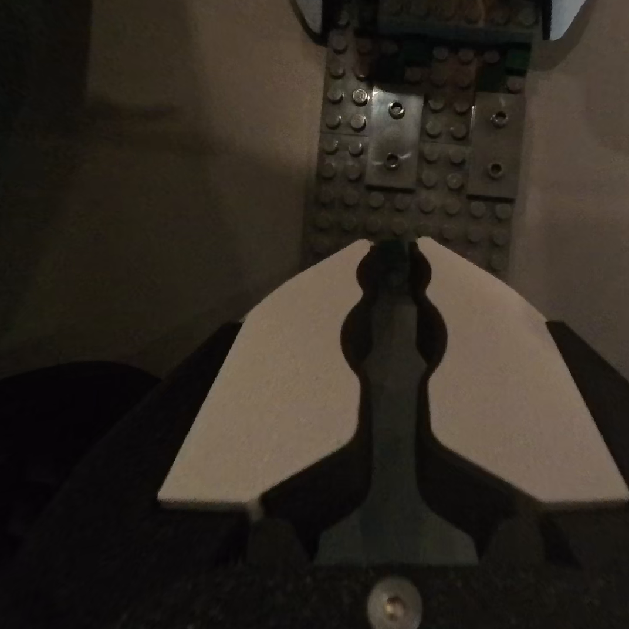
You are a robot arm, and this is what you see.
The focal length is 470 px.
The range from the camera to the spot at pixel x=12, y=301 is seventeen centimetres.
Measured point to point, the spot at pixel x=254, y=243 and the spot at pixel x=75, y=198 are six centimetres apart.
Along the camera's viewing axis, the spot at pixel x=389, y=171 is fourteen centimetres out.
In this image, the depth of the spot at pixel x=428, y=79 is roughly fourteen centimetres.
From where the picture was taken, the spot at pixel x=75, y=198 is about seventeen centimetres away.
